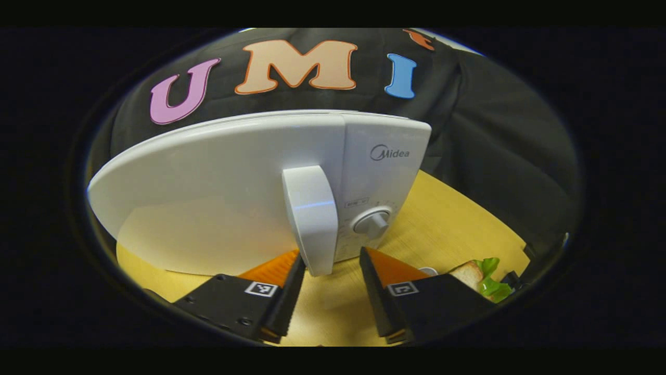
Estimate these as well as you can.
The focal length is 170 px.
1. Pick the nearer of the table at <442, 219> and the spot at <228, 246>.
The spot at <228, 246>.
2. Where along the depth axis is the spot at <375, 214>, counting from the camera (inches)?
6.1 inches.
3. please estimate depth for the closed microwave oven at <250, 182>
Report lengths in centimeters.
9.9 centimeters.
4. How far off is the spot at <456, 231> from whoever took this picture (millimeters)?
286 millimeters.
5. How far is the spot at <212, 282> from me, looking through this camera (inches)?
2.4 inches.
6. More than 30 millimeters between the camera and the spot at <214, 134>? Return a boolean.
True
